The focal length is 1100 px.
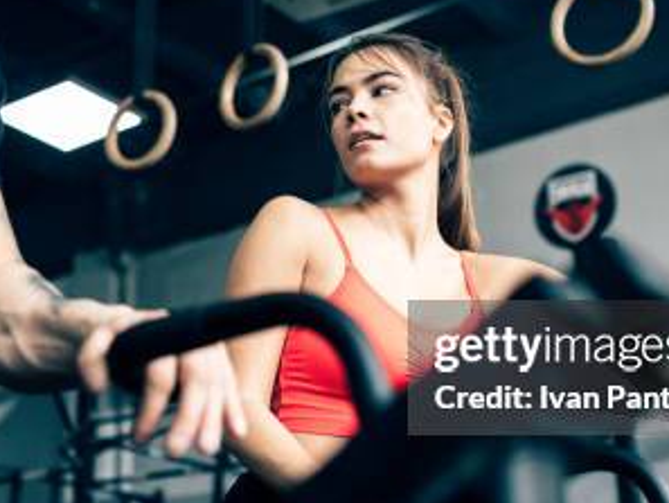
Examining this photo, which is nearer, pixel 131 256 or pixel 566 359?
pixel 566 359

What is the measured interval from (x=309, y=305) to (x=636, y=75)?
15.1 feet

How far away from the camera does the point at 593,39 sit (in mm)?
5104

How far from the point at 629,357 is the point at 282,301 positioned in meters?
0.33

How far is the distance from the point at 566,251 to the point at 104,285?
317 centimetres

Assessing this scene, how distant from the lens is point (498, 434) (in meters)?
0.59

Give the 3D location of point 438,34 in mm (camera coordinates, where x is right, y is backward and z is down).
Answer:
(515, -5481, -1077)

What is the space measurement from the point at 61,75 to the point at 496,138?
2190 mm

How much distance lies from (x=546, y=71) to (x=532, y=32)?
20 centimetres

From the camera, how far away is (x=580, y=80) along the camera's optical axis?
519 cm

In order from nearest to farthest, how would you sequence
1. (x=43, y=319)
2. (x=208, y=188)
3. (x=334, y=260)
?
(x=43, y=319)
(x=334, y=260)
(x=208, y=188)

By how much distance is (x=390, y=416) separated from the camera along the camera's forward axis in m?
0.59

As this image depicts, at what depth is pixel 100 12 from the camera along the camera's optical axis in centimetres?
509

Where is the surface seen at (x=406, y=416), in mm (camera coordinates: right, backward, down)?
(38, -586, 86)

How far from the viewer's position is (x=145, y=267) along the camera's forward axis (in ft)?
23.2

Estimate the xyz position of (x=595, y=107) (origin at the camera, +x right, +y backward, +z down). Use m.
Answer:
(1.24, -5.27, -0.69)

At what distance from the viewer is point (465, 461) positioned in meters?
0.56

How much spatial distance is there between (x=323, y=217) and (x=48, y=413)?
5.94 metres

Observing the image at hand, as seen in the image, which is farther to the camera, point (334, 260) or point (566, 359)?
point (334, 260)

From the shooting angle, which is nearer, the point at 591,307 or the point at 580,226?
the point at 591,307

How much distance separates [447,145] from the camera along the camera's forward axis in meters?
2.22

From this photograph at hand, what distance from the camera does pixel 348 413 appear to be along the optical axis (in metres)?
1.66

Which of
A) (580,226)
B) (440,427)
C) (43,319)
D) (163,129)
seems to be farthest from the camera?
(580,226)
